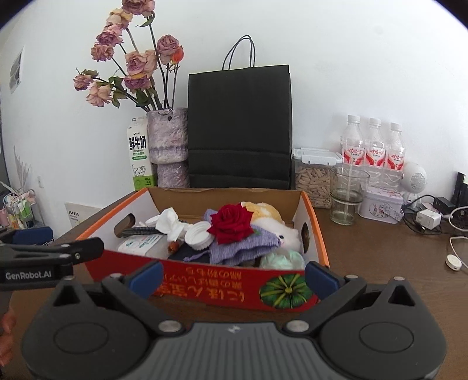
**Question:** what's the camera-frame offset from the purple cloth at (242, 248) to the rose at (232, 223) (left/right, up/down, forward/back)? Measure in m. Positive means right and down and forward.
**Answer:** [-0.012, -0.027, +0.019]

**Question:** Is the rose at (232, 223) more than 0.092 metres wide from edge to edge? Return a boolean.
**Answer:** False

